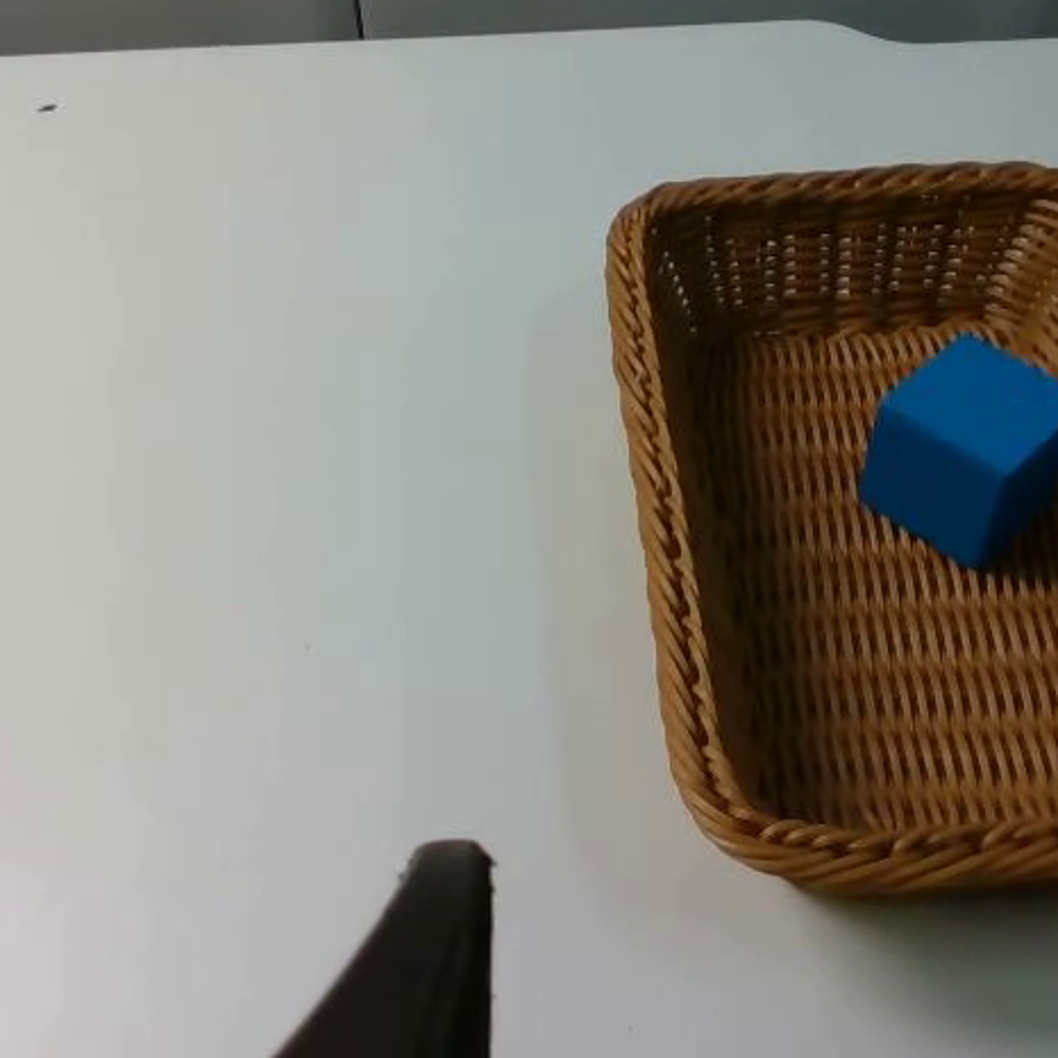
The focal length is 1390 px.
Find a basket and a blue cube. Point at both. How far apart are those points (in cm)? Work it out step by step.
Basket: pixel (893, 718), depth ~ 45.4 cm
Blue cube: pixel (975, 434), depth ~ 45.8 cm
Offset in the image plane ~ 9.7 cm
Depth offset = 45.8 - 45.4 = 0.4 cm
Total distance = sqrt(offset in the image plane**2 + depth offset**2) = sqrt(9.7**2 + 0.4**2) = 9.7 cm
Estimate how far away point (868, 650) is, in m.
0.47
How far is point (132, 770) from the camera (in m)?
0.46
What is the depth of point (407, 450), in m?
0.55
